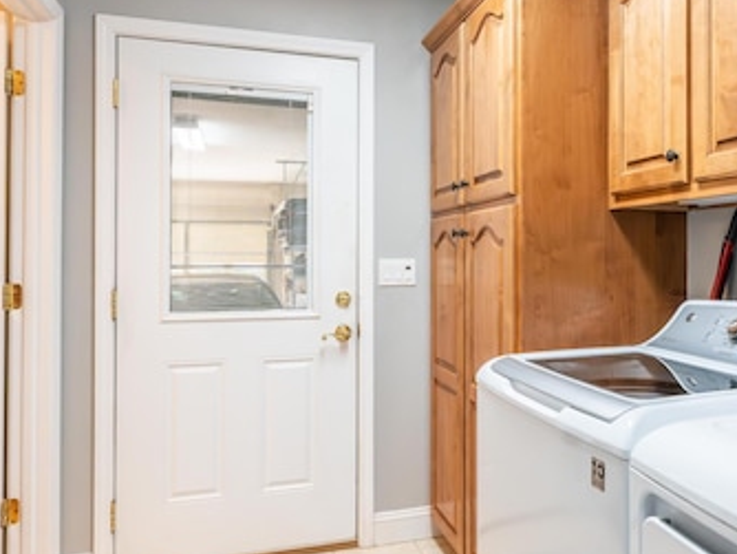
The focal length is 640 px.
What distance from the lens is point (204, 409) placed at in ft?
8.43

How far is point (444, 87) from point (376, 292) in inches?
34.5

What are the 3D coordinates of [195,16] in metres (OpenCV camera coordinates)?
(-0.64, -1.00, 2.51)

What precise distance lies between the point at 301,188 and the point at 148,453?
1150 millimetres

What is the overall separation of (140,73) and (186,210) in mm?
529

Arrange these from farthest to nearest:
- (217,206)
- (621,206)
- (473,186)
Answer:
(217,206) > (473,186) > (621,206)

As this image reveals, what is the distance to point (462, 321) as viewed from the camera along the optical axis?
7.47ft

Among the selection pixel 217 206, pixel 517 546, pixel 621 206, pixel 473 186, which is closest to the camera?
pixel 517 546

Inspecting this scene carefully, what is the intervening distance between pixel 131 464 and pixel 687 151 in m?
2.19

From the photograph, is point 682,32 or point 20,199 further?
point 20,199

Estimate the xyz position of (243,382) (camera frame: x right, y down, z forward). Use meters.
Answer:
(-0.46, 0.41, 2.59)

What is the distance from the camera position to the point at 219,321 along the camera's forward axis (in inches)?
101

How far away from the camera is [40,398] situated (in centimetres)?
233

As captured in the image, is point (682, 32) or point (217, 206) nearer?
point (682, 32)

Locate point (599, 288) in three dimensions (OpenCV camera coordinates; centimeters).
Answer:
(70, 3, 184)

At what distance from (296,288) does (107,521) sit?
1068 mm

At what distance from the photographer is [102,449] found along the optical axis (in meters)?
2.48

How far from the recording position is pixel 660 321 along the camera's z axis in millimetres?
1888

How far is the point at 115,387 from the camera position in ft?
8.21

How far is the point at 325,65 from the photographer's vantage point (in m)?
2.60

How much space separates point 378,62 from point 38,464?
192 cm

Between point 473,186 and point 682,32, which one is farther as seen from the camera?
point 473,186

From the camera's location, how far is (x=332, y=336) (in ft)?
8.69
